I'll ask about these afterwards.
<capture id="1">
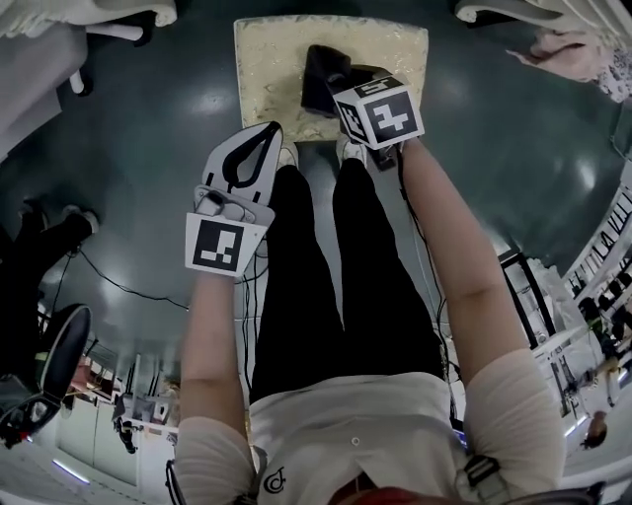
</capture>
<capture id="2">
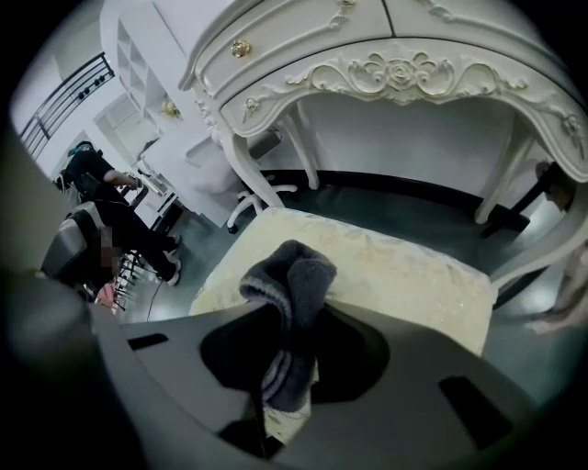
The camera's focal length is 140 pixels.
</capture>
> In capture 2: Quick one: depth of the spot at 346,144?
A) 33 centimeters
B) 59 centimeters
B
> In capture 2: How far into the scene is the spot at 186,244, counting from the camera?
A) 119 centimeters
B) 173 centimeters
A
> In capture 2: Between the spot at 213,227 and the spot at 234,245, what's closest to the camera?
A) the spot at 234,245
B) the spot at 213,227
A
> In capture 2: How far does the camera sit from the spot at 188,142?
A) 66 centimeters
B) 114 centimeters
A
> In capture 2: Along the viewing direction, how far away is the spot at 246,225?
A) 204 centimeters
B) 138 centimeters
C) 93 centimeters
C
